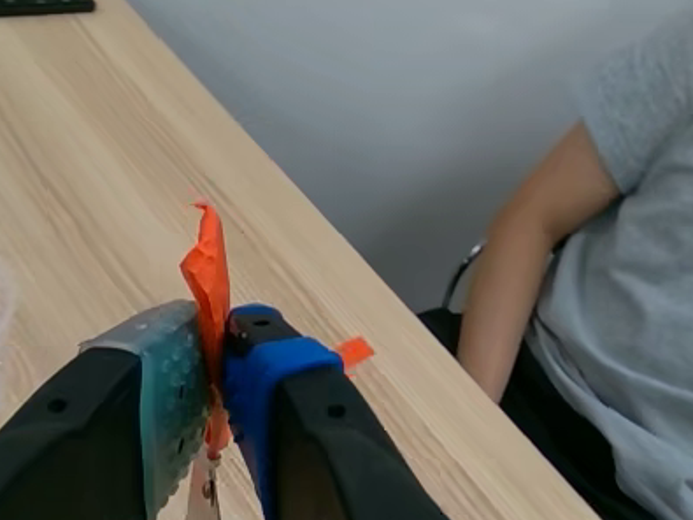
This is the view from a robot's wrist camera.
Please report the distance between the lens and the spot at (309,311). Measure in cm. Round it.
Around 56 cm.

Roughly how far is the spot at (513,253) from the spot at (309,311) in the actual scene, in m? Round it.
Around 0.36 m.

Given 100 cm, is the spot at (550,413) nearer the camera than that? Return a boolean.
True

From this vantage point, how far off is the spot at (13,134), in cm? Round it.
Around 58 cm.

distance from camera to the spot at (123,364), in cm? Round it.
Around 9 cm.

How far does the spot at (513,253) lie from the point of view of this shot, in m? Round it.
Around 0.84 m.

